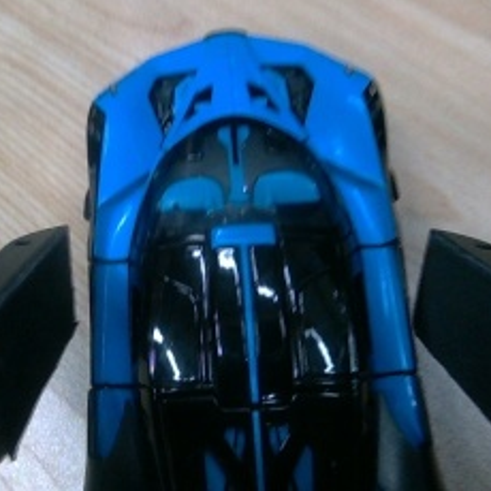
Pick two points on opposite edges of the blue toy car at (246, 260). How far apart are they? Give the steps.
Physical size ≈ 5.6 cm
Endpoints: (90, 260), (400, 260)
Size in the image = 400 - 90 = 310 px
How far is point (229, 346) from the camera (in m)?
0.076
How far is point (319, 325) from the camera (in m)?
0.078
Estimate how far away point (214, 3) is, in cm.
14.4
